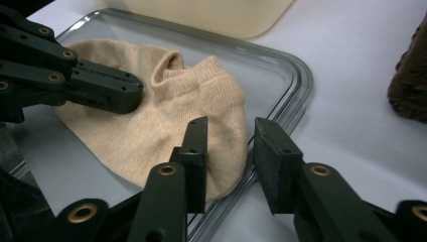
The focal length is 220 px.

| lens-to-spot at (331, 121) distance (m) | 0.122 |
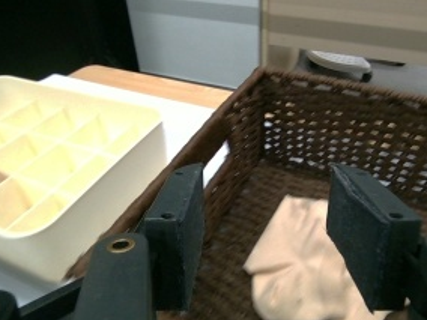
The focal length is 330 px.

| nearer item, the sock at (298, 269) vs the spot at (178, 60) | sock at (298, 269) |
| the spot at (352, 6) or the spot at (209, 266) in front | spot at (209, 266) |
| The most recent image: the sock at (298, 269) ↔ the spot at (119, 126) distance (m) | 0.278 |
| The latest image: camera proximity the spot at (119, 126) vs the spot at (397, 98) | spot at (397, 98) |
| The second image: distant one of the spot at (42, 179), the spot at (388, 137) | spot at (42, 179) |
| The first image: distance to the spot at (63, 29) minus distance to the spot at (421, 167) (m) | 0.192 |
